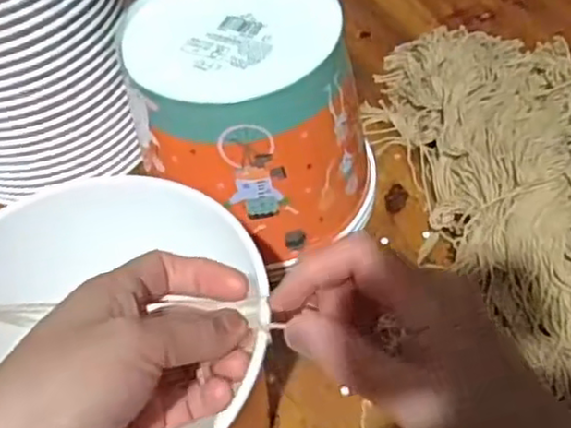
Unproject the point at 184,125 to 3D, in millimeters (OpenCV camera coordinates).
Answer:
(-54, -48, 376)

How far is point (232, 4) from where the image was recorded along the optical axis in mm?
419

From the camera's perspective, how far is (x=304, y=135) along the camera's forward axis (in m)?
0.386

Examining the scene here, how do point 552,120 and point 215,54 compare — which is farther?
point 552,120

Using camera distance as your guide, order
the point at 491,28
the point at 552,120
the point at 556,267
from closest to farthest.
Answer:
1. the point at 556,267
2. the point at 552,120
3. the point at 491,28

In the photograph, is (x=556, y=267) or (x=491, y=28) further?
(x=491, y=28)

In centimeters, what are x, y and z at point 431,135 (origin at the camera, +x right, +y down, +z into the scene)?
(11.1, -6.0, 50.3)

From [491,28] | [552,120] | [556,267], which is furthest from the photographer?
[491,28]

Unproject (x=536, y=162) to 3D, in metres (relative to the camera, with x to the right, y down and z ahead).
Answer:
(0.164, -0.033, 0.424)

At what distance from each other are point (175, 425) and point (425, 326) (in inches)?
4.40

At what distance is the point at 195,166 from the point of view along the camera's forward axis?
39.1 cm

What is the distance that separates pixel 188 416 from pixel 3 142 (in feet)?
0.955

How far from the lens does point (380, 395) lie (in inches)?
10.04

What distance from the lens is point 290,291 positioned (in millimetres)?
265

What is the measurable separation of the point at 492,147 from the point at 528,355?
14.8cm

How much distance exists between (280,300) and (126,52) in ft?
0.666

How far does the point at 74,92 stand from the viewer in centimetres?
48.8

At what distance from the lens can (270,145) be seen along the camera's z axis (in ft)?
1.244

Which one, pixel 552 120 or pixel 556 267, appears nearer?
pixel 556 267

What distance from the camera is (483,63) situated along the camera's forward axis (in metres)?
0.510

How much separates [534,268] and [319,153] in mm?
148

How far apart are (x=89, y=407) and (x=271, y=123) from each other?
20.0 cm

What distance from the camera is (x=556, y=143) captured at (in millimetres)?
431
